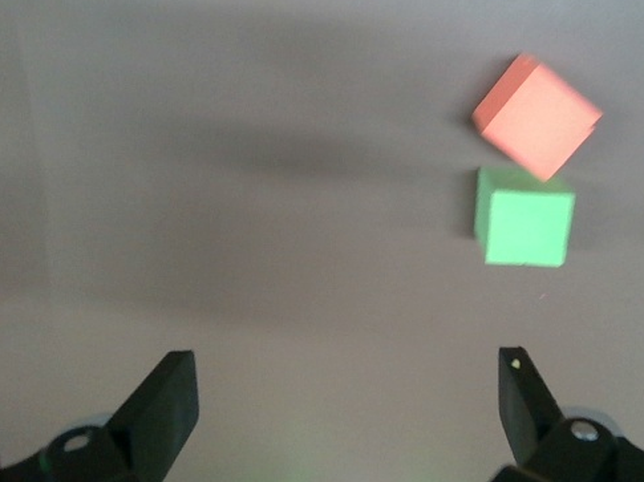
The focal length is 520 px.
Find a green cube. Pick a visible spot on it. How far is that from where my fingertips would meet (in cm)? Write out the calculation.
Where the fingertips would meet: at (349, 355), depth ≈ 16.4 cm
Green cube: at (522, 222), depth ≈ 37.6 cm
Forward = object depth − fingertip depth = 37.6 − 16.4 = 21.2 cm
Right of the fingertips ≈ 11.3 cm
Down from the fingertips ≈ -2.0 cm
Straight-line distance = √(forward² + right² + down²) = √(21.2² + 11.3² + (-2.0)²) = 24.1 cm
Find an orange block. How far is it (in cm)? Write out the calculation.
Pixel: (531, 113)
Edges: (494, 85), (574, 150)
Apparent size = √((574 − 494)² + (150 − 85)²) = 103 px
Real size ≈ 7.5 cm
Distance = focal length × real size ÷ apparent size = 520 × 7.5 ÷ 103 = 37.9 cm
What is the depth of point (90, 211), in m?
0.464
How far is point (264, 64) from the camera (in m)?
0.409
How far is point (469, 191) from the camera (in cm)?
43.4
